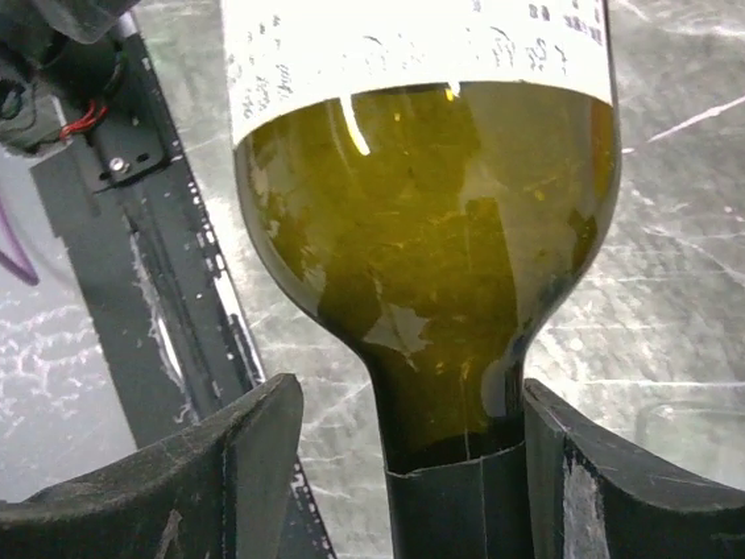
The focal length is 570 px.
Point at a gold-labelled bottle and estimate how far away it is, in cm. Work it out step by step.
Position in the image: (427, 191)
Edges: (414, 87), (484, 454)
Span in the image = √((484 - 414)² + (454 - 87)²) = 374 px
Actual span ≈ 7.1 cm
Depth = focal length · actual span / span in the image = 570 · 7.1 / 374 = 10.8 cm
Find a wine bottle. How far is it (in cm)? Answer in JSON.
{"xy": [423, 115], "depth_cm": 9.7}
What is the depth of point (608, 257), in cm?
41.6
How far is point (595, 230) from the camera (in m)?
0.116
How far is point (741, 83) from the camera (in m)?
0.413
